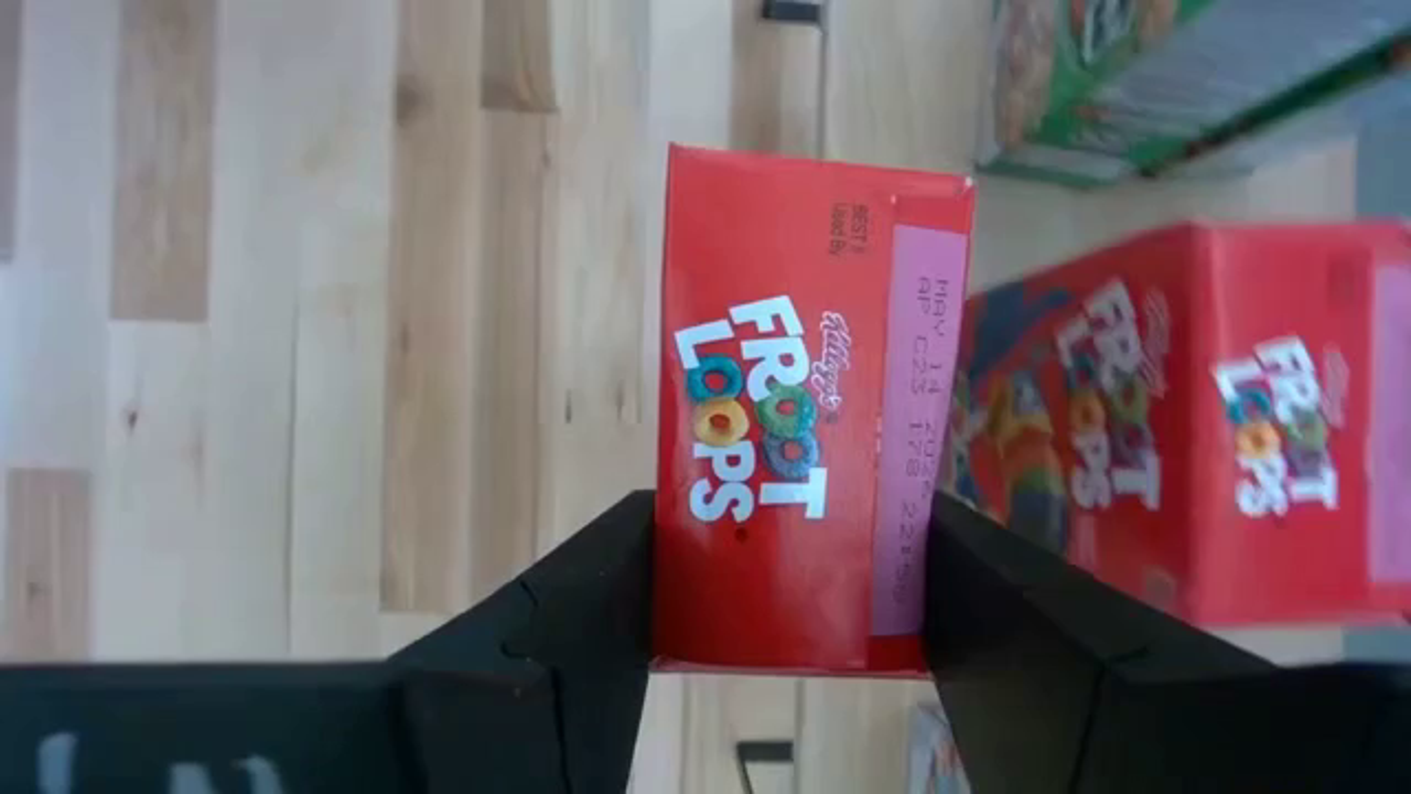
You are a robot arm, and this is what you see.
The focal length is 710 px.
length estimate for the box @ (816, 245): 0.06 m
the box @ (816, 245) grasp width: 0.04 m
